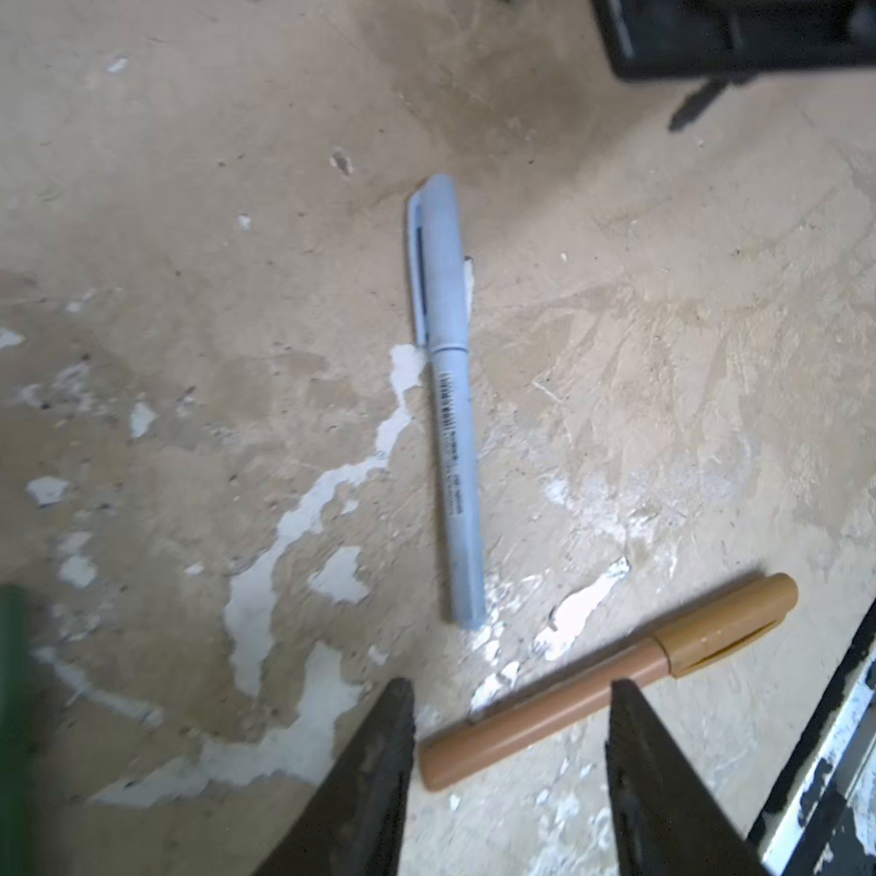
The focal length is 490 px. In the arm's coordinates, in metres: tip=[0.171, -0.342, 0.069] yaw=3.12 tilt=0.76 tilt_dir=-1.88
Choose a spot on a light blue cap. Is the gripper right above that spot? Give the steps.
Light blue cap: pixel (439, 258)
Where the gripper would land: (455, 663)
Gap right in the picture: about -0.011 m
Gap up in the picture: about 0.118 m
Picture right, in the arm's axes = (cos(yaw), sin(yaw)) = (cos(3.12), sin(3.12)) = (-1.000, 0.022)
Picture up, in the arm's axes = (-sin(yaw), cos(yaw)) = (-0.022, -1.000)
Move = gap right * picture right + gap up * picture up = -0.011 * (-1.000, 0.022) + 0.118 * (-0.022, -1.000) = (0.008, -0.118) m
Goal = tip + move = (0.171, -0.342) + (0.008, -0.118) = (0.179, -0.460) m
Length of the move = sqrt(0.008^2 + (-0.118)^2) = 0.118 m
Lined up (within 0.02 m)? 0.118 >= 0.02, so no
